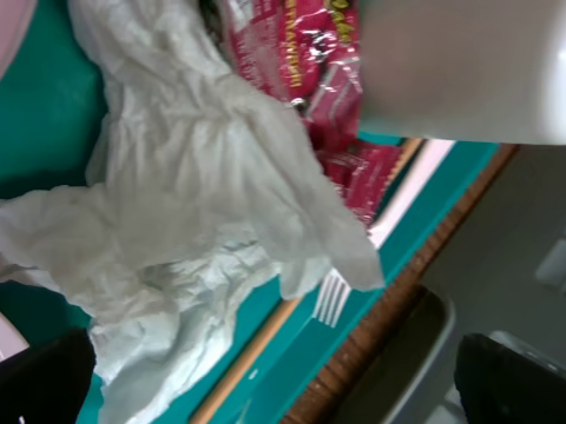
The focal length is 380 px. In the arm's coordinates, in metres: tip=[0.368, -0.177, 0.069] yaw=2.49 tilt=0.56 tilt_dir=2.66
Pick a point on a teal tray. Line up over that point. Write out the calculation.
Teal tray: at (17, 152)
Going straight down, the gripper lands at: (177, 242)
Gap right in the picture ≈ -0.046 m
Gap up in the picture ≈ 0.040 m
Picture right, in the arm's axes = (cos(yaw), sin(yaw)) = (cos(2.49), sin(2.49)) = (-0.795, 0.606)
Picture up, in the arm's axes = (-sin(yaw), cos(yaw)) = (-0.606, -0.795)
Move = gap right · picture right + gap up · picture up = -0.046 · (-0.795, 0.606) + 0.040 · (-0.606, -0.795) = (0.012, -0.060) m
New position = tip + move = (0.368, -0.177) + (0.012, -0.060) = (0.380, -0.237) m
Length of the move = √(0.012² + (-0.060)²) = 0.061 m
Lined up before the move (within 0.02 m)? 0.061 ≥ 0.02, so no
